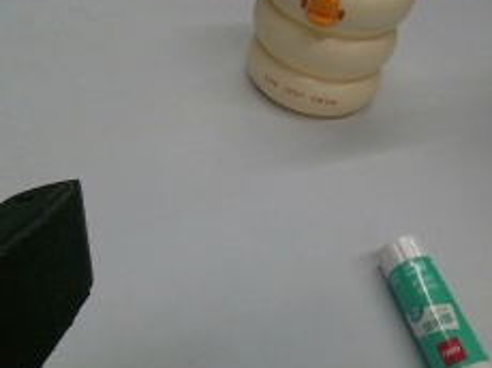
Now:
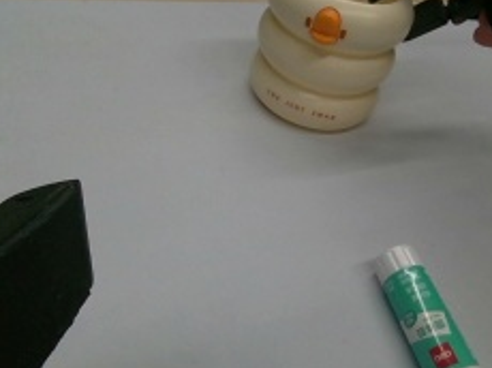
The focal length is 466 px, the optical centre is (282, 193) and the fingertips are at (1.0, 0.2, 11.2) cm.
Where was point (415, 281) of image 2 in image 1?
[421, 273]
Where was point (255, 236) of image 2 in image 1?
[254, 229]
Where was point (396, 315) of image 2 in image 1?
[402, 308]
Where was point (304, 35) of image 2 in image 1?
[301, 17]
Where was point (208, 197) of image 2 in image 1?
[206, 190]
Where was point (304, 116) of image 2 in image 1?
[304, 102]
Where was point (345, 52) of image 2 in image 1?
[344, 34]
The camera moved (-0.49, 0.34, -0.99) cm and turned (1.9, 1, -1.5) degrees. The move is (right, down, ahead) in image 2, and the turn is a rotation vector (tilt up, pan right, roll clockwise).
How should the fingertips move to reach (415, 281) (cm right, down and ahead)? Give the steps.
Same point in image 1: (421, 273)
Lens distortion: small
Corrected for the turn = (421, 273) rotated by (-1.9, -1, 1.5) degrees = (411, 292)
Parallax in y = 292 - 281 = 11 px
Pixels from centre = 292 - 193 = 99 px
Depth = (focal length * move down - pixels from centre * move ahead) / parallax = (466 * 0.34 - 99 * (-0.99)) / 11 = (158.44 - (-98.01)) / 11 = 256.45 / 11 = 23.3 cm
Right of the camera = (x - centre x) * depth / focal length = (415 - 282) * 23.3 / 466 = 6.7 cm
Down from the camera = (y - centre y) * depth / focal length = (281 - 193) * 23.3 / 466 = 4.4 cm
From the fingertips = (right, down, depth) - fingertips = (6.7, 4.4, 23.3) - (1.0, 0.2, 11.2) = (5.7, 4.2, 12.1) cm
Between the fingers? no
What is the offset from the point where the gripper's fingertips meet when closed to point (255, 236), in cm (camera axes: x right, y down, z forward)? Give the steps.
Same point in image 1: (254, 229)
Lens distortion: small
Corrected for the turn = (254, 229) rotated by (-1.9, -1, 1.5) degrees = (245, 244)
Parallax in x = 245 - 255 = -10 px
Pixels from centre = 245 - 282 = -37 px
Depth = (focal length * move right - pixels from centre * move ahead) / parallax = (466 * (-0.49) - (-37) * (-0.99)) / (-10) = (-228.34 - 36.63) / (-10) = -264.97 / (-10) = 26.5 cm
Right of the camera = (x - centre x) * depth / focal length = (255 - 282) * 26.5 / 466 = -1.5 cm
Down from the camera = (y - centre y) * depth / focal length = (236 - 193) * 26.5 / 466 = 2.4 cm
From the fingertips = (right, down, depth) - fingertips = (-1.5, 2.4, 26.5) - (1.0, 0.2, 11.2) = (-2.5, 2.2, 15.3) cm
Between the fingers? no
